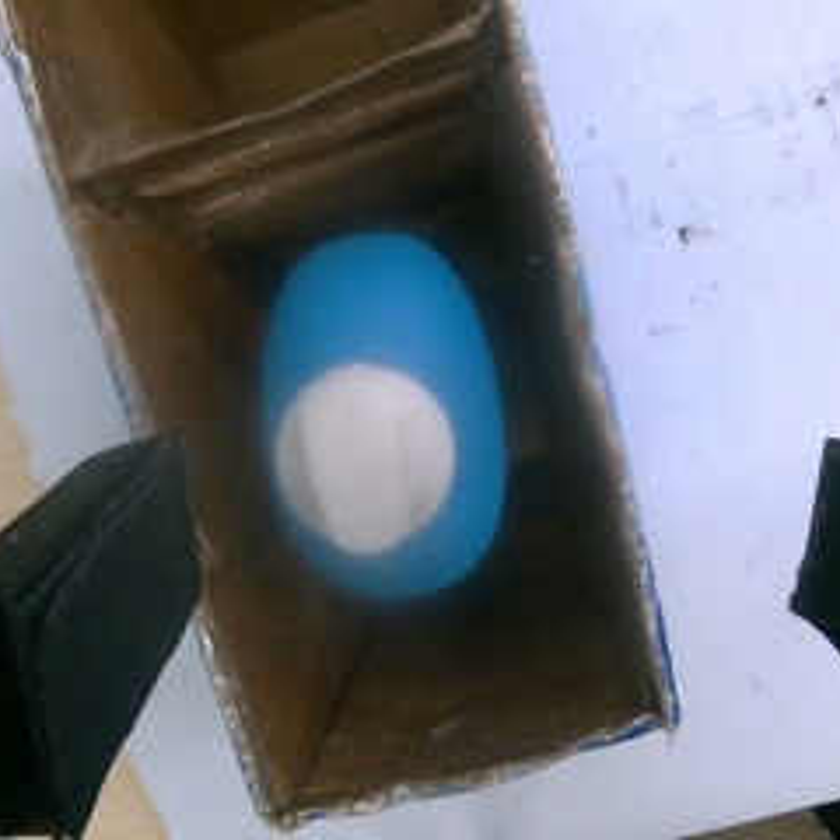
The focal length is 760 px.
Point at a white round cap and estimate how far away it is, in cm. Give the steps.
Pixel: (383, 435)
Edges: (301, 392), (429, 520)
Size in pixels = sqrt((429 - 301)^2 + (520 - 392)^2) = 181 px
True size: about 3.2 cm
Depth = focal length * true size / size in pixels = 760 * 3.2 / 181 = 13.4 cm
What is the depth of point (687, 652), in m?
0.33
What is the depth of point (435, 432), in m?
0.13
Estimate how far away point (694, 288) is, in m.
0.32
